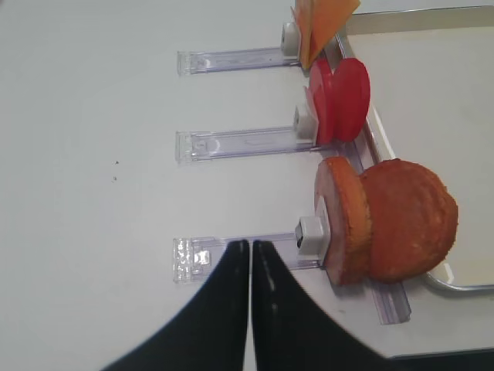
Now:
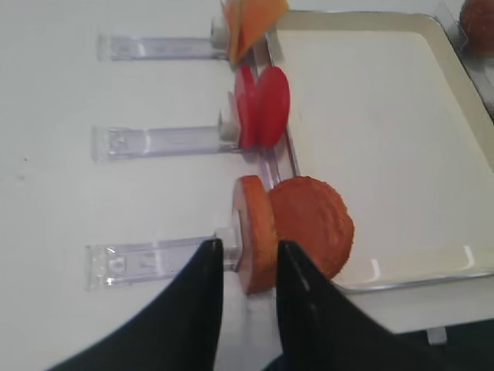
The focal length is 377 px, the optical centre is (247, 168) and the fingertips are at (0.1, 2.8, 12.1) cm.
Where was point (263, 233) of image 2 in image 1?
[354, 207]
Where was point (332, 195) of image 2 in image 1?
[428, 173]
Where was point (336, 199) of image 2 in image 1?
[433, 177]
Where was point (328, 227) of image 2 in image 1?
[427, 206]
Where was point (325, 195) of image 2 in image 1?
[420, 174]
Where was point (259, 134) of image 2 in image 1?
[338, 126]
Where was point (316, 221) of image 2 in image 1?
[412, 202]
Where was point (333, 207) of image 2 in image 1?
[431, 185]
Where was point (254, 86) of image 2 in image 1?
[331, 75]
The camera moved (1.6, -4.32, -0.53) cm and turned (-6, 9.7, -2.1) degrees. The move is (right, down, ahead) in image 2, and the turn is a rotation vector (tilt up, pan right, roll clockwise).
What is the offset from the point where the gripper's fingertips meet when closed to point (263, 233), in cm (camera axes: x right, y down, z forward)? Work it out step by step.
In image 1: (354, 207)
Lens distortion: small
With the camera's turn undone = (354, 207) rotated by (6, -9.7, 2.1) degrees = (286, 169)
Shift in y = 169 - 233 = -64 px
Pixels from centre = 169 - 168 = 1 px
Depth = (focal length × move down - pixels from centre × move ahead) / shift = (377 × (-4.32) - 1 × (-0.53)) / (-64) = (-1628.64 - (-0.53)) / (-64) = -1628.11 / (-64) = 25.4 cm
Right of the camera = (x - centre x) × depth / focal length = (263 - 247) × 25.4 / 377 = 1.1 cm
Down from the camera = (y - centre y) × depth / focal length = (233 - 168) × 25.4 / 377 = 4.4 cm
Offset = (right, down, depth) - fingertips = (1.1, 4.4, 25.4) - (0.1, 2.8, 12.1) = (1.0, 1.6, 13.3) cm
Between the fingers? no
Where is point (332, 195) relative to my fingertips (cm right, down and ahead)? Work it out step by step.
In image 1: (428, 173)
Lens distortion: small
With the camera's turn undone = (428, 173) rotated by (6, -9.7, 2.1) degrees = (356, 139)
Shift in y = 139 - 195 = -56 px
Pixels from centre = 139 - 168 = -29 px
Depth = (focal length × move down - pixels from centre × move ahead) / shift = (377 × (-4.32) - (-29) × (-0.53)) / (-56) = (-1628.64 - 15.37) / (-56) = -1644.01 / (-56) = 29.4 cm
Right of the camera = (x - centre x) × depth / focal length = (332 - 247) × 29.4 / 377 = 6.6 cm
Down from the camera = (y - centre y) × depth / focal length = (195 - 168) × 29.4 / 377 = 2.1 cm
Offset = (right, down, depth) - fingertips = (6.6, 2.1, 29.4) - (0.1, 2.8, 12.1) = (6.5, -0.7, 17.3) cm
Between the fingers? no
